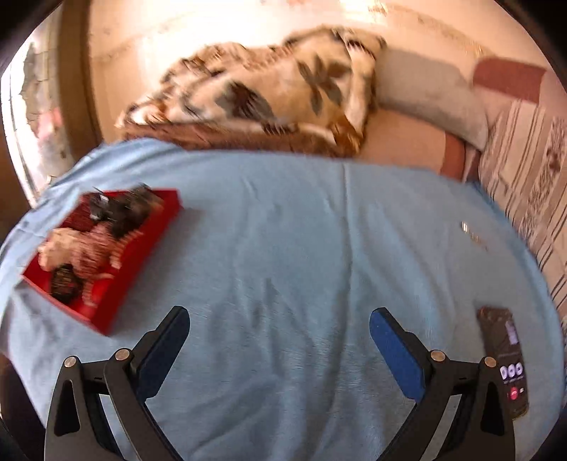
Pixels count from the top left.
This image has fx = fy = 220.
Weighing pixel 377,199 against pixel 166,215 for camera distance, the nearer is pixel 166,215.
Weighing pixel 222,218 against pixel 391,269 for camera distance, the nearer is pixel 391,269.
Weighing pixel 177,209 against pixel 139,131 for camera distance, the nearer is pixel 177,209.
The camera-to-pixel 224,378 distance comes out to 15 cm.
